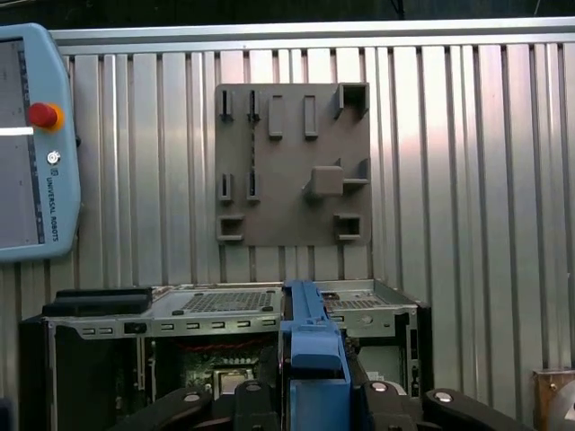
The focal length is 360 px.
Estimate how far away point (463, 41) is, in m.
0.487
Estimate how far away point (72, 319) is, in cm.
31.4
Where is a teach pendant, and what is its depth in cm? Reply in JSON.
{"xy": [31, 144], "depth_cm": 44.0}
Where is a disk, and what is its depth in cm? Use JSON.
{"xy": [310, 351], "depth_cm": 12.4}
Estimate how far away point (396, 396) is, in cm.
10.4
